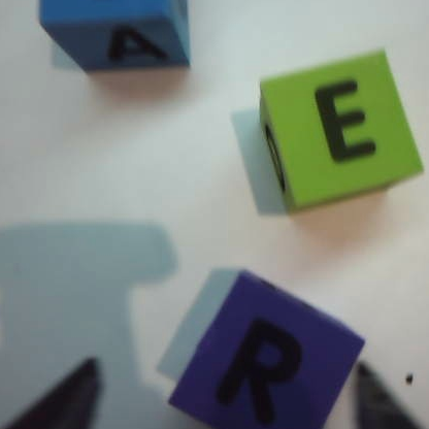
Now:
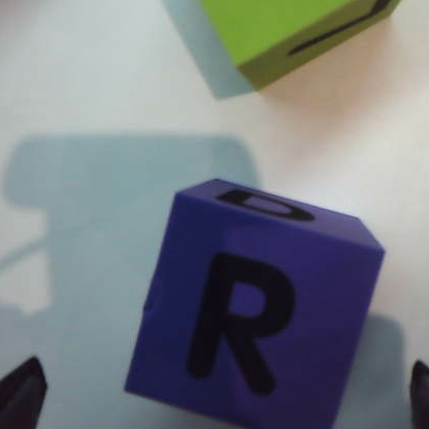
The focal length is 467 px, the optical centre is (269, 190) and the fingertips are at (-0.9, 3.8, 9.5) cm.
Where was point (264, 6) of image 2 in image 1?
[321, 177]
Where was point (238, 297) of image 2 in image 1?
[263, 351]
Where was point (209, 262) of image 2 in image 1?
[249, 323]
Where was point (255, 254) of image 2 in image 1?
[281, 324]
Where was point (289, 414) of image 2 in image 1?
out of view
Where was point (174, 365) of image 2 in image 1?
[208, 391]
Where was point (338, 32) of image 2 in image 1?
[354, 194]
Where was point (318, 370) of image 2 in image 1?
[306, 415]
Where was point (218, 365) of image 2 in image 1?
[238, 397]
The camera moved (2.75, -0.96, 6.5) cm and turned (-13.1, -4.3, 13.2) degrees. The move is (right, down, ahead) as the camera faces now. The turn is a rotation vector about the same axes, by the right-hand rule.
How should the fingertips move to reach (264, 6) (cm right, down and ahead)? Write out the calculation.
Same point in image 1: (321, 177)
Lens distortion: small
Without the rotation = (321, 177) rotated by (13.1, 4.3, -13.2) degrees = (342, 51)
Disparity in x = 342 - 264 = 78 px
Pixels from centre = 342 - 269 = 73 px
Depth = (focal length × move right - pixels from centre × move ahead) / disparity = (467 × 2.75 - 73 × 6.5) / 78 = (1284.25 - 474.5) / 78 = 809.75 / 78 = 10.4 cm
Right of the camera = (x - centre x) × depth / focal length = (264 - 269) × 10.4 / 467 = -0.1 cm
Down from the camera = (y - centre y) × depth / focal length = (6 - 190) × 10.4 / 467 = -4.1 cm
Offset = (right, down, depth) - fingertips = (-0.1, -4.1, 10.4) - (-0.9, 3.8, 9.5) = (0.8, -7.9, 0.9) cm
Between the fingers? no
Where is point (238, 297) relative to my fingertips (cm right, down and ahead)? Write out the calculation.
Same point in image 1: (263, 351)
Lens distortion: small
Without the rotation = (263, 351) rotated by (13.1, 4.3, -13.2) degrees = (321, 233)
Disparity in x = 321 - 238 = 83 px
Pixels from centre = 321 - 269 = 52 px
Depth = (focal length × move right - pixels from centre × move ahead) / disparity = (467 × 2.75 - 52 × 6.5) / 83 = (1284.25 - 338) / 83 = 946.25 / 83 = 11.4 cm
Right of the camera = (x - centre x) × depth / focal length = (238 - 269) × 11.4 / 467 = -0.8 cm
Down from the camera = (y - centre y) × depth / focal length = (297 - 190) × 11.4 / 467 = 2.6 cm
Offset = (right, down, depth) - fingertips = (-0.8, 2.6, 11.4) - (-0.9, 3.8, 9.5) = (0.1, -1.2, 1.9) cm
Between the fingers? no
